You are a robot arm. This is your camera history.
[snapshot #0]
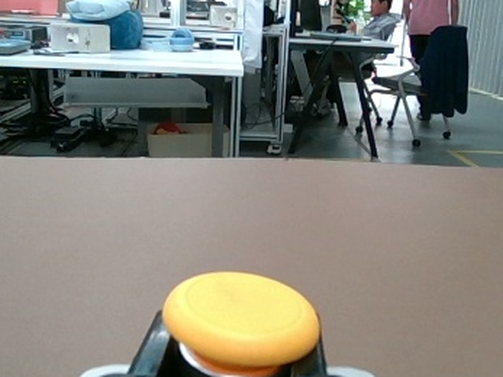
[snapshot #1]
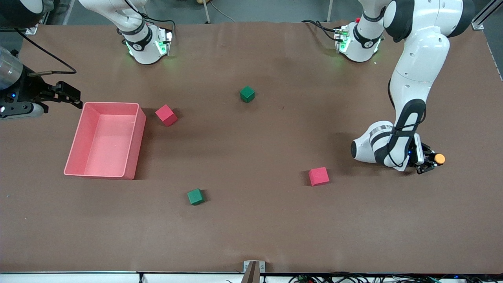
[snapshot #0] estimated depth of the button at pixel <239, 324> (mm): 126
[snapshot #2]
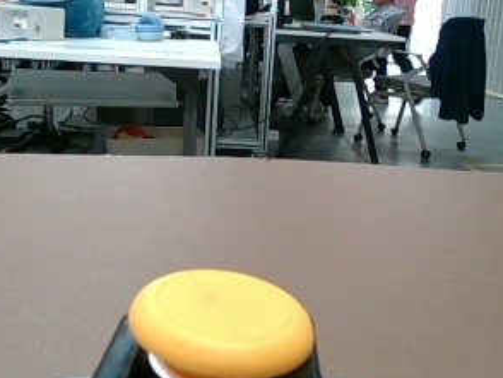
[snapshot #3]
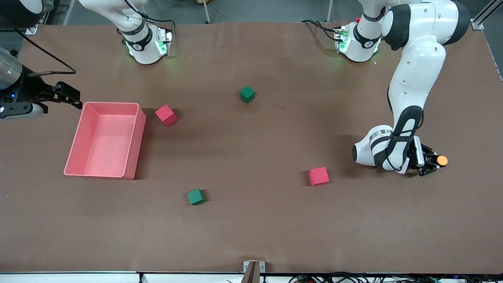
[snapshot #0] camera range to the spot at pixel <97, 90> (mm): 2166
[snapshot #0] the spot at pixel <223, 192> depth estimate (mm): 487
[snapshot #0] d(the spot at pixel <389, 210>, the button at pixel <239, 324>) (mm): 354
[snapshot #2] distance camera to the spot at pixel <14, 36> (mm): 1835
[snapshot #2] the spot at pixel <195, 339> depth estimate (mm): 121
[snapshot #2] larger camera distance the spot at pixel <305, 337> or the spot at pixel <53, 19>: spot at pixel <53, 19>
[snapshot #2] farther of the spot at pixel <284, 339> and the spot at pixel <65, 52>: spot at pixel <65, 52>
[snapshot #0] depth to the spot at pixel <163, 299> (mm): 316
